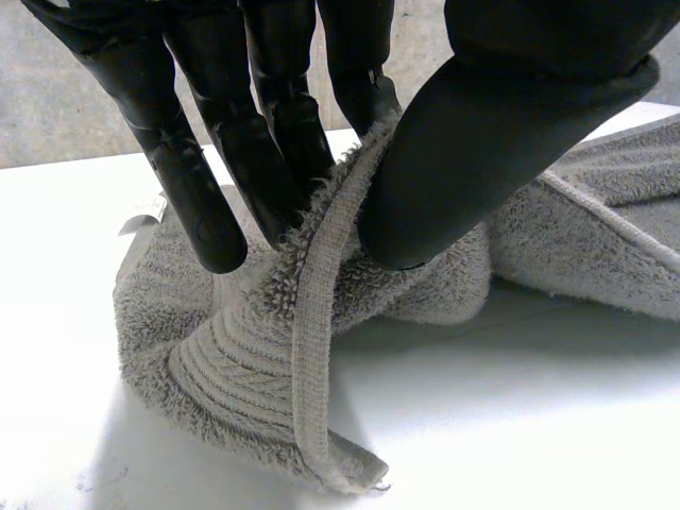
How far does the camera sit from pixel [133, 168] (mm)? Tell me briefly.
Close to 555 mm.
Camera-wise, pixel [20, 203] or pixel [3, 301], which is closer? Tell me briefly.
Looks like pixel [3, 301].
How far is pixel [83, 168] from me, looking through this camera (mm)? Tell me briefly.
Close to 571 mm.
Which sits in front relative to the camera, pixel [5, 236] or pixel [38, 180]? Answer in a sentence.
Pixel [5, 236] is closer.
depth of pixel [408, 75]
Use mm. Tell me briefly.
Roughly 703 mm from the viewpoint.
